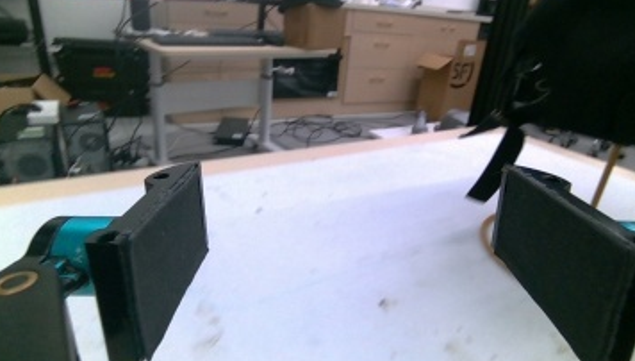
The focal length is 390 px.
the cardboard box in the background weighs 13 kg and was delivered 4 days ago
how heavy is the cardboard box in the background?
13 kg
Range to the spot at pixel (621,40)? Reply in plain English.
Looking through the camera, the spot at pixel (621,40) is about 0.23 metres away.
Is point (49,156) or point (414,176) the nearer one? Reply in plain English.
Of point (49,156) and point (414,176), the shallower in depth is point (414,176).
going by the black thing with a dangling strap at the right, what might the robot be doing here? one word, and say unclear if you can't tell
unclear
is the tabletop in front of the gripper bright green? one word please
no
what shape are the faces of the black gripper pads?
roughly rectangular
